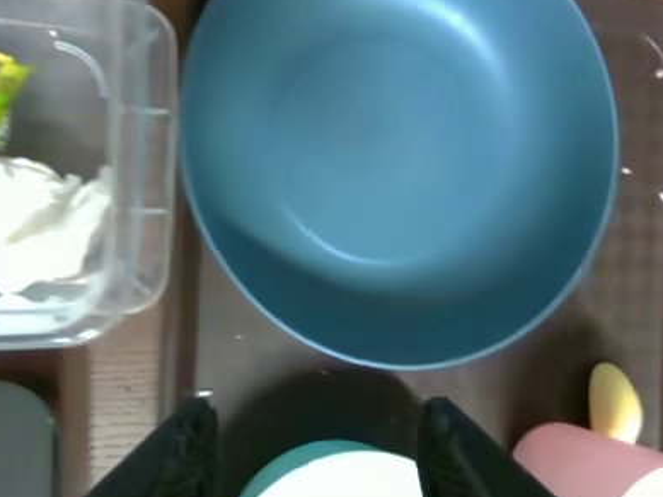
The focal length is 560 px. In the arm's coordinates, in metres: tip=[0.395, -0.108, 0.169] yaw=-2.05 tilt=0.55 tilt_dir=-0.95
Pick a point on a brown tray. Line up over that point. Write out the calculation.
Brown tray: pixel (292, 397)
Going straight down, the gripper lands at: (211, 312)
Error right in the picture ≈ 0.040 m
Error up in the picture ≈ -0.042 m
Picture right, in the arm's axes = (cos(yaw), sin(yaw)) = (cos(-2.05), sin(-2.05)) = (-0.461, -0.887)
Picture up, in the arm's axes = (-sin(yaw), cos(yaw)) = (0.887, -0.461)
Move = error right × picture right + error up × picture up = 0.040 × (-0.461, -0.887) + (-0.042) × (0.887, -0.461) = (-0.056, -0.016) m
Goal = tip + move = (0.395, -0.108) + (-0.056, -0.016) = (0.339, -0.124) m
Distance to move = √((-0.056)² + (-0.016)²) = 0.058 m
Lined up before moving (within 0.02 m)? 0.058 ≥ 0.02, so no
